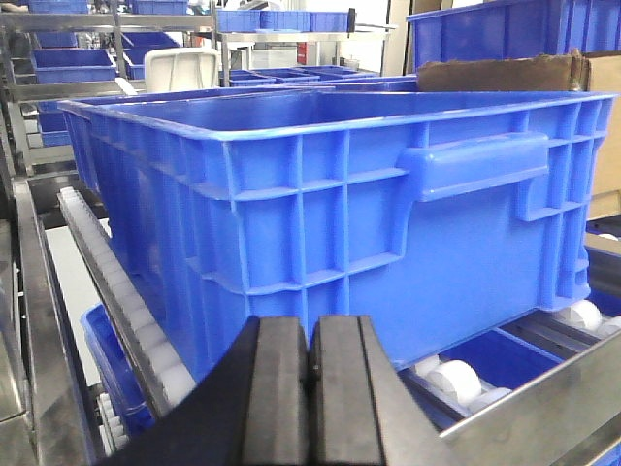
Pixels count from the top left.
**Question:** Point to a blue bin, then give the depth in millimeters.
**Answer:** (320, 215), 242 millimetres

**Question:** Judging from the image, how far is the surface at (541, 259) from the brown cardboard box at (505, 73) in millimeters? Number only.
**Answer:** 345

